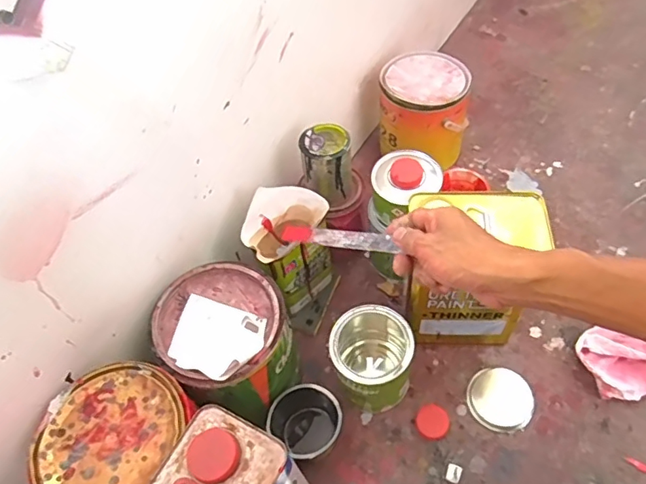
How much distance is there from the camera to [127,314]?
0.65 meters

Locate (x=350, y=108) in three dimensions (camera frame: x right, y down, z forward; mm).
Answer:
(51, -242, 942)

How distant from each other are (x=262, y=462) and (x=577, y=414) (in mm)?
482

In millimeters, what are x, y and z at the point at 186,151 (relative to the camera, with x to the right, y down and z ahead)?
(-161, -107, 623)

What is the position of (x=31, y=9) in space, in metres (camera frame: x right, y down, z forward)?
(-0.212, -0.170, 0.391)

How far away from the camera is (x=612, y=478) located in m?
0.67

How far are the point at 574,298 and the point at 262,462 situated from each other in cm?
31.8

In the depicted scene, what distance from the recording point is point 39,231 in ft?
1.62

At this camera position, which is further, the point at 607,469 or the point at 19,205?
the point at 607,469

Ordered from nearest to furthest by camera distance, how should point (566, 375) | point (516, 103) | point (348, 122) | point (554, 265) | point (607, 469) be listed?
1. point (554, 265)
2. point (607, 469)
3. point (566, 375)
4. point (348, 122)
5. point (516, 103)

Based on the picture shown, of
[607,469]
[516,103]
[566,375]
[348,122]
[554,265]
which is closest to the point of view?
[554,265]

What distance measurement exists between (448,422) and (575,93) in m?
0.76

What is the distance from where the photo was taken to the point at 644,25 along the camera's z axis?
1.18 metres

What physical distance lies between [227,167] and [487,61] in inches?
29.95

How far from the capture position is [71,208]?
513mm

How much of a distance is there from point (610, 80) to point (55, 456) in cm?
120.0

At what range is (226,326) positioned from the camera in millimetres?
646

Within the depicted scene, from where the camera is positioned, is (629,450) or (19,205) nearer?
(19,205)

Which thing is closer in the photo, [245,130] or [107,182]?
[107,182]

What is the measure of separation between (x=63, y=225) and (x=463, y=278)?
38.0 centimetres

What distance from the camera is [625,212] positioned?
2.955 ft

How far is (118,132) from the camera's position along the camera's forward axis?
0.52m

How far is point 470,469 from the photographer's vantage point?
69.7 cm
